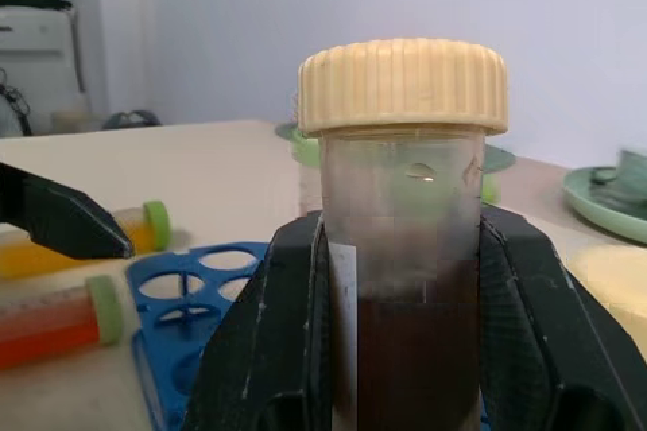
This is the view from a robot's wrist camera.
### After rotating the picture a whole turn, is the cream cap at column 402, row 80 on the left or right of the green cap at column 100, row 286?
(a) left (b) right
b

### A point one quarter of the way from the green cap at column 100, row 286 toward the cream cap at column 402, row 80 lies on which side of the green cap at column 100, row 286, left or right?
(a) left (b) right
b

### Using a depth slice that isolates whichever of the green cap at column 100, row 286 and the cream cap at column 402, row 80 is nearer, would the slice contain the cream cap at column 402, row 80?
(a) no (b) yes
b

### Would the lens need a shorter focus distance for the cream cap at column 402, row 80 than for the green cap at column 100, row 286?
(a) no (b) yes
b

